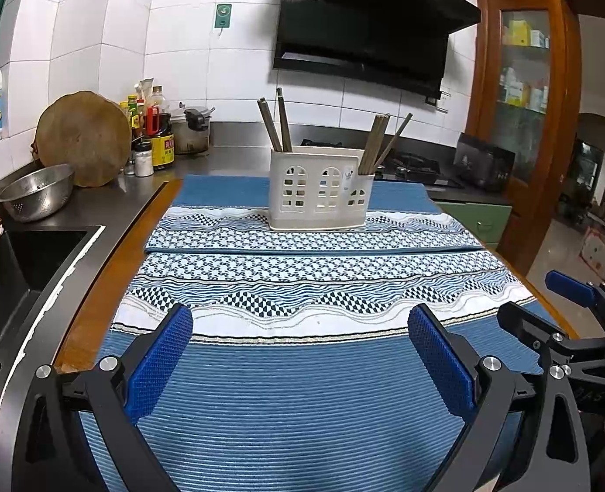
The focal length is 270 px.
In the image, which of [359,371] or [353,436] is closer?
[353,436]

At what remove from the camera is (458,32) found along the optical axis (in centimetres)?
99.7

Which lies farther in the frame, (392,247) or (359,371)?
(392,247)

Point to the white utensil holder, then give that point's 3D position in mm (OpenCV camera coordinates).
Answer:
(319, 188), at (30, -99, 458)

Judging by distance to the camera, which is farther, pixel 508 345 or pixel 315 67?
pixel 315 67

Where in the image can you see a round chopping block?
(84, 140)

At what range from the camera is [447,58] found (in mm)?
1095

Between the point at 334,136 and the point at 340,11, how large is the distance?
63.6cm

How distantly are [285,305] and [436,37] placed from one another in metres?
1.48

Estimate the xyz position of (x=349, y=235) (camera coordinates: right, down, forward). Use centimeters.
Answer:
(8.7, -1.9, 49.4)

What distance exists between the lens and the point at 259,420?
201 millimetres

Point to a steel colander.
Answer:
(38, 192)

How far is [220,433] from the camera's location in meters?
0.18

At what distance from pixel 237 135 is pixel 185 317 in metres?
1.21

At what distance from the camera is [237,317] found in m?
0.31

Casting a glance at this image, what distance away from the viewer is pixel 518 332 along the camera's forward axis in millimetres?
117

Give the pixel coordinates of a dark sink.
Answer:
(14, 271)

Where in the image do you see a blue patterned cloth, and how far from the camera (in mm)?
(297, 385), 239 mm

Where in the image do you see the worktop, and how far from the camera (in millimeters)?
(92, 315), 263 millimeters

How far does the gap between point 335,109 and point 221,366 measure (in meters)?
1.26

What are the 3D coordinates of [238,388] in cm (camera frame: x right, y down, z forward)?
(-6.1, 13.7, 22.6)

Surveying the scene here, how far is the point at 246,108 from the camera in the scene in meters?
1.12

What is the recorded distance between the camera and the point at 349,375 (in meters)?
0.25
